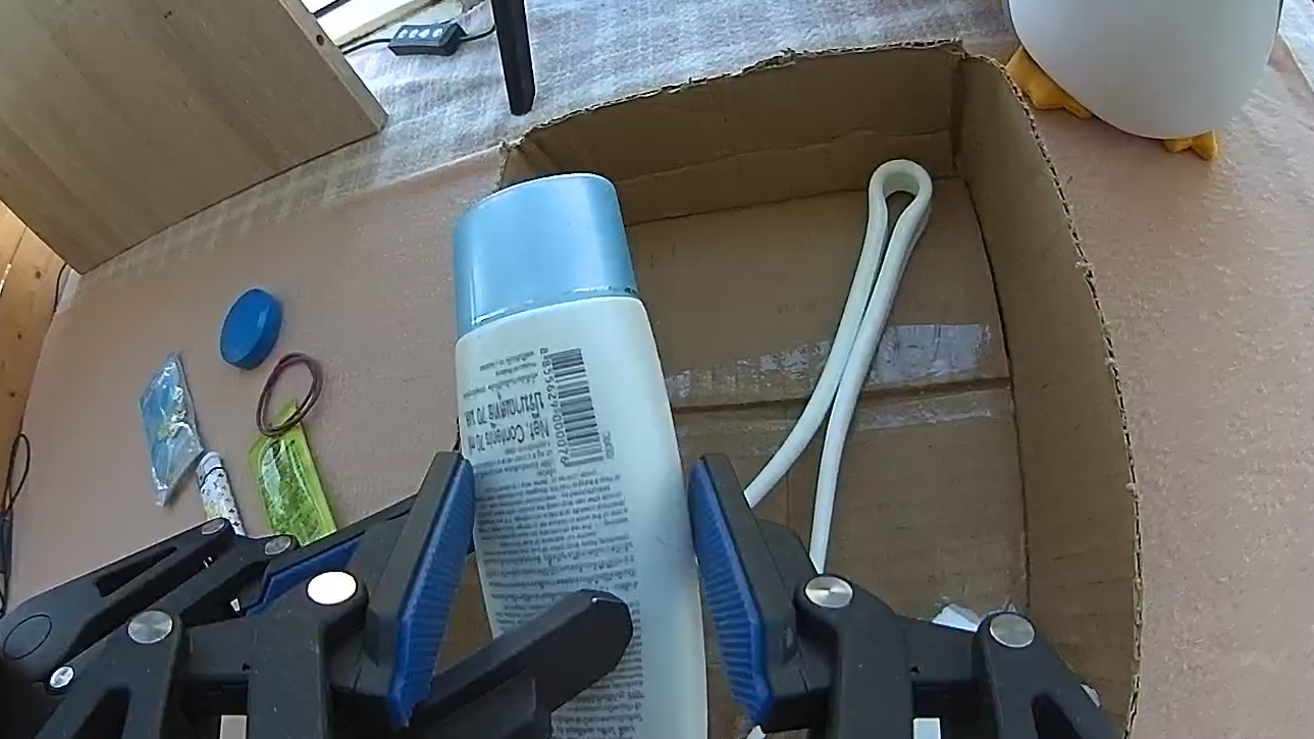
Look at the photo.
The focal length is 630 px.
Mirror this picture across its vertical midline: is the cardboard box @ (985, 476) now right or left of centre?
A) left
B) right
Answer: A
If the camera panned left, would the cardboard box @ (985, 476)'s distance from the centre of the view grow?
A) no
B) yes
Answer: B
Would a person facing the camera need to reach to their left to get the wooden board @ (85, 21)?
A) yes
B) no
Answer: B
Suppose a fan blew on the wooden board @ (85, 21) from the side that faces away from the centre of the picture. Which way would it get pushed, left or right?
A) left
B) right
Answer: B
